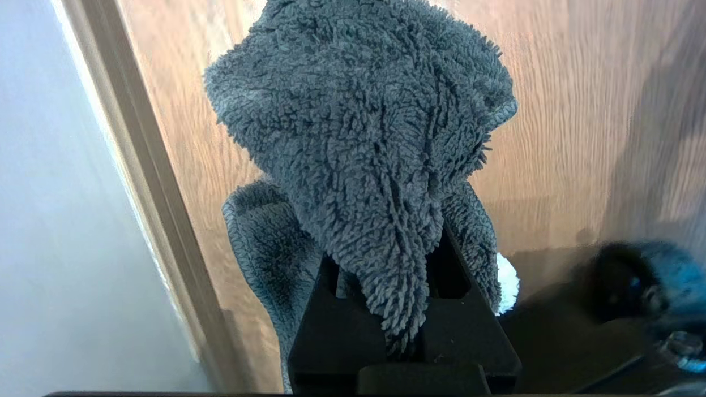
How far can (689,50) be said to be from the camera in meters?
0.424

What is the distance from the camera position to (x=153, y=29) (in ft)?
1.382

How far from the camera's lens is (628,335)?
0.347 m

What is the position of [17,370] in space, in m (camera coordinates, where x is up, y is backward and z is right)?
(-0.138, -0.293, -0.269)

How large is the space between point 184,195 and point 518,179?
451mm

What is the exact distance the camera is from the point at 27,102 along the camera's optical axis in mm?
316

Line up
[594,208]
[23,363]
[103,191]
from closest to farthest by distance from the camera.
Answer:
[23,363] → [103,191] → [594,208]

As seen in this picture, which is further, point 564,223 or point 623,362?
point 564,223

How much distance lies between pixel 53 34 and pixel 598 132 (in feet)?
1.986

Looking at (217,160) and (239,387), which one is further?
(239,387)

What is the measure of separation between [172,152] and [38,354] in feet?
0.850

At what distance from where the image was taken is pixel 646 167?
1.575 ft

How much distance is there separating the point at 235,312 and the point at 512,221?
441 millimetres

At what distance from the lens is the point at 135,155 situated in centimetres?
42.0

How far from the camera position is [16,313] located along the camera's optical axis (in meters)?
0.294

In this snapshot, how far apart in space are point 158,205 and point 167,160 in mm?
64

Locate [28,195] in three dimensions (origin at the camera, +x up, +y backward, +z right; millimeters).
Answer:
(2, -311, -275)

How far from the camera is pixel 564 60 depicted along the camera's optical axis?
17.03 inches

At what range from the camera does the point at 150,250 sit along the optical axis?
1.490 feet

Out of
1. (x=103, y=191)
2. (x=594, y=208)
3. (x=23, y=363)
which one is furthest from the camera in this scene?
(x=594, y=208)

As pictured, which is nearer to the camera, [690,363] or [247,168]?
[690,363]

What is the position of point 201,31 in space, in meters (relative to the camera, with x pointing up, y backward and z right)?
(0.190, -0.422, -0.172)

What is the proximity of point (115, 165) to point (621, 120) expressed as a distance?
601mm
